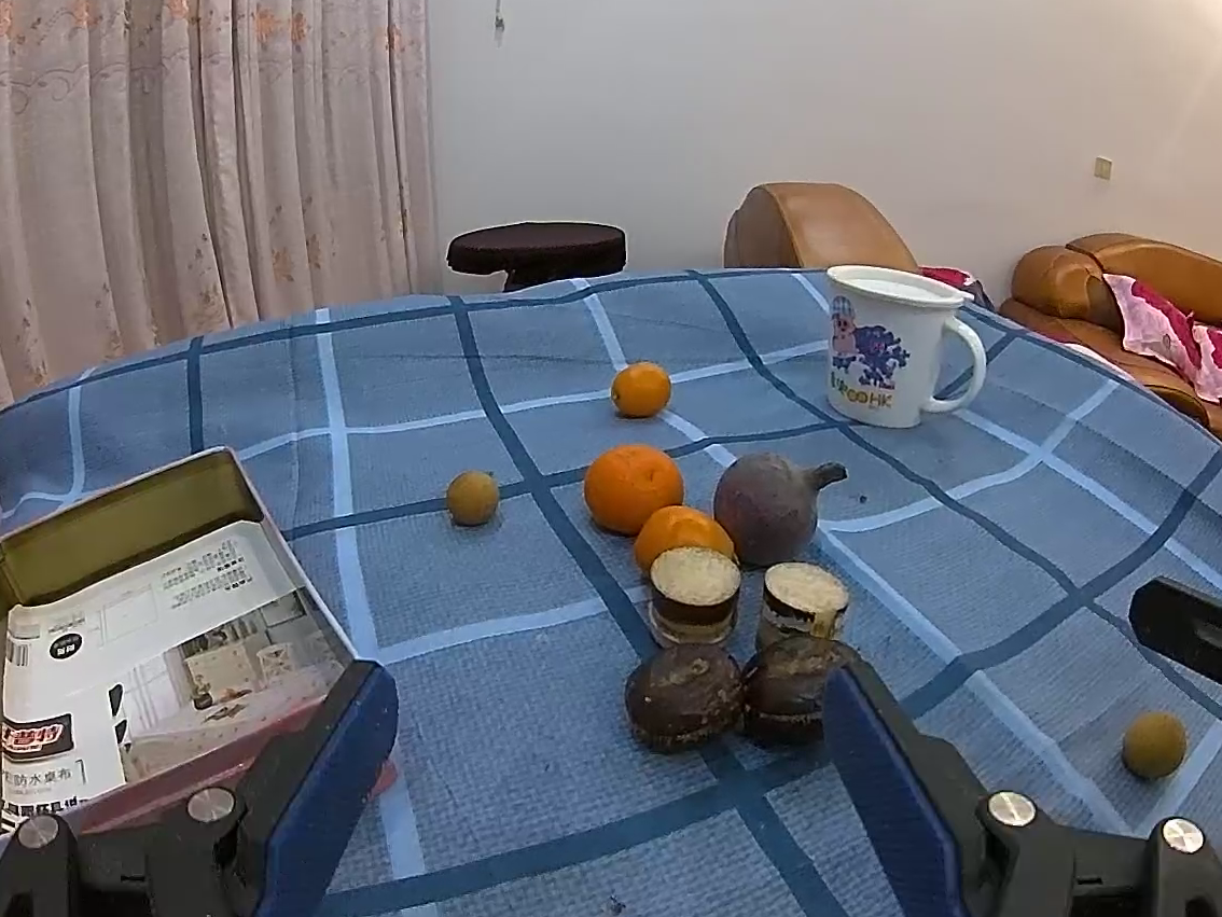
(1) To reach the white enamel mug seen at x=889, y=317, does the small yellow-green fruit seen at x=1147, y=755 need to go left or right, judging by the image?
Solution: Left
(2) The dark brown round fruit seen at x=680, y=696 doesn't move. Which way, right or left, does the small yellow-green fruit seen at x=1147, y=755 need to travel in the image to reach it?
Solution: Left
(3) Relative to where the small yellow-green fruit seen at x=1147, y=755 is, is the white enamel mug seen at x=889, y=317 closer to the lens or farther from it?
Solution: Farther
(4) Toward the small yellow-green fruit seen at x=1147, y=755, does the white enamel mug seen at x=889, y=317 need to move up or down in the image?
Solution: Down
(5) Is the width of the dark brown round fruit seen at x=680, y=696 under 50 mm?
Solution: Yes
